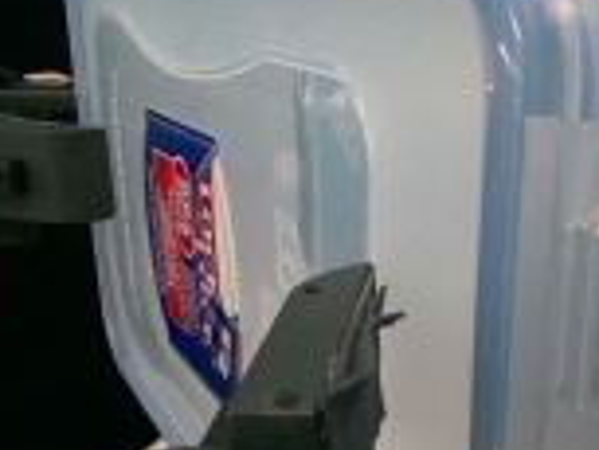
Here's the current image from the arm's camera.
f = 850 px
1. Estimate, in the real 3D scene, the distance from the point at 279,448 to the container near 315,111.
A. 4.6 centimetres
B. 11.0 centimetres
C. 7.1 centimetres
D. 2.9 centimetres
C
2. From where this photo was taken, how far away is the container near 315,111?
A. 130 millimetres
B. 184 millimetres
A
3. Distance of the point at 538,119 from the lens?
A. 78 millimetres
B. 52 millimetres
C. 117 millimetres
A
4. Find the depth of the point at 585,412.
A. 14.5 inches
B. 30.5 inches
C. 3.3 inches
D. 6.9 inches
C
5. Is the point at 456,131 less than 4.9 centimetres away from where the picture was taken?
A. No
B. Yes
A
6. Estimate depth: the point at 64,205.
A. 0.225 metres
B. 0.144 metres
A
